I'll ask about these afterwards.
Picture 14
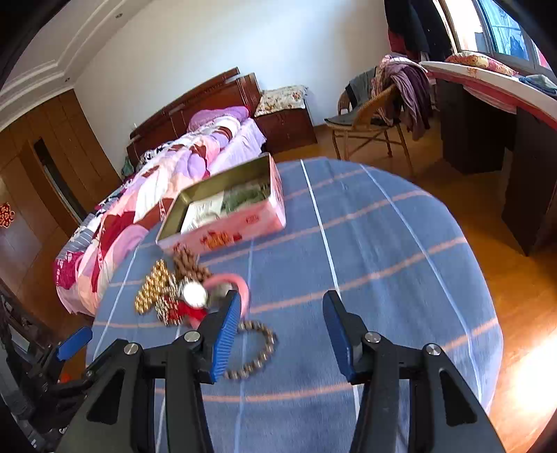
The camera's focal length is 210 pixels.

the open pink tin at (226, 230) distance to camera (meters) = 0.275
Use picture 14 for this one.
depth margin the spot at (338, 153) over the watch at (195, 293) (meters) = 1.206
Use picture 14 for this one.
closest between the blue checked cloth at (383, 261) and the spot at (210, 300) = blue checked cloth at (383, 261)
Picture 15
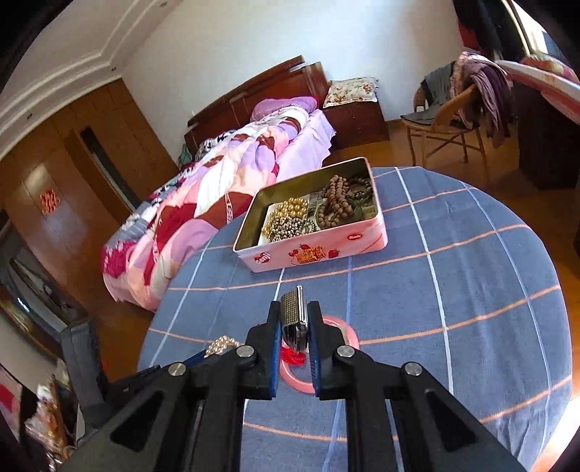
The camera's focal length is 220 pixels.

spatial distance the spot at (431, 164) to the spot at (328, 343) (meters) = 1.626
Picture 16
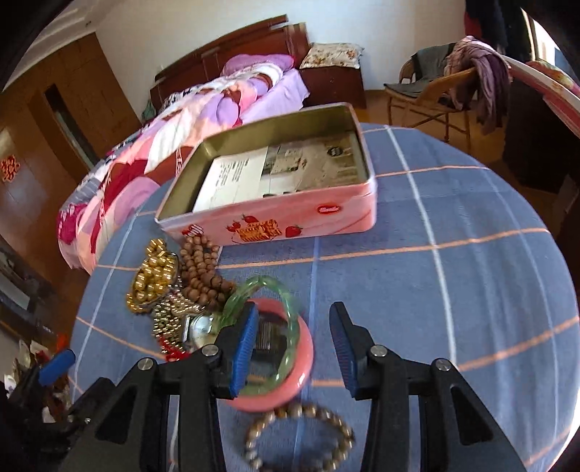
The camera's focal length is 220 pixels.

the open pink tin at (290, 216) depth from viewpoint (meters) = 0.162
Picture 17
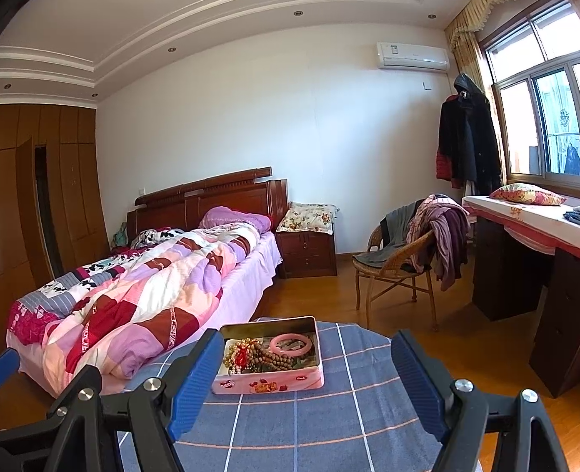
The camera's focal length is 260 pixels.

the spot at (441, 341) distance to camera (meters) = 1.165
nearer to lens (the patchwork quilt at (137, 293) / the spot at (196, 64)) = patchwork quilt at (137, 293)
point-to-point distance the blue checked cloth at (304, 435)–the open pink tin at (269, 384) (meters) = 0.106
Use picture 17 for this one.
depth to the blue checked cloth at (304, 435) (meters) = 0.268
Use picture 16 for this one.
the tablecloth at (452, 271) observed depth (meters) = 0.126
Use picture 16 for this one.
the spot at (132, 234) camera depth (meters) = 0.258
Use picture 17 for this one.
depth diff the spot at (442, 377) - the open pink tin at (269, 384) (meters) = -0.284
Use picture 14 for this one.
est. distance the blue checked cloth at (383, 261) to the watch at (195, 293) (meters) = 0.199
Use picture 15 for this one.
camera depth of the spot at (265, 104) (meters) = 1.841
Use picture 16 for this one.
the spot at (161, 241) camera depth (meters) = 0.229
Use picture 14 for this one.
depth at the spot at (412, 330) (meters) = 0.127
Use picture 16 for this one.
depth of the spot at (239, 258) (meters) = 0.189
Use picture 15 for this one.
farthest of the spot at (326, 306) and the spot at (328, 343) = spot at (326, 306)
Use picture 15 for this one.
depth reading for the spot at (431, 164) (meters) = 1.246
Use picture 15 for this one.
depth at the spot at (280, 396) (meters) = 0.173
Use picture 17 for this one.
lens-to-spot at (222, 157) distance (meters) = 2.613
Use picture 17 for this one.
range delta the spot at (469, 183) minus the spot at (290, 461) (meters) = 1.505
